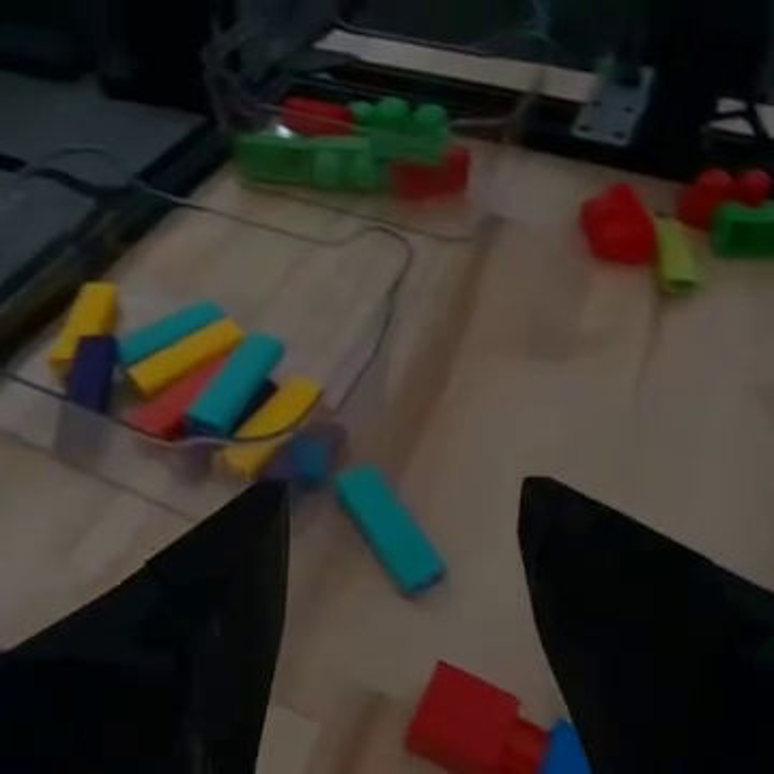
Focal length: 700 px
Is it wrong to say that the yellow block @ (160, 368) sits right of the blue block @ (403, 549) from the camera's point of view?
yes

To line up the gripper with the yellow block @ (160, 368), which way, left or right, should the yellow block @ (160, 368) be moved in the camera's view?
right

